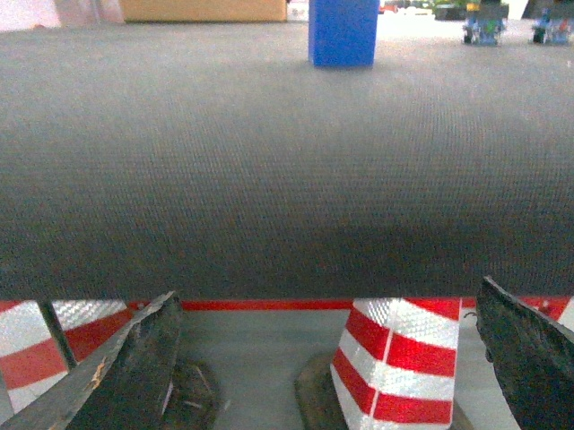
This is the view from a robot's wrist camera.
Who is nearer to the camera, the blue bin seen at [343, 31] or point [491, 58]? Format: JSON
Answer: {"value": "blue bin seen at [343, 31]"}
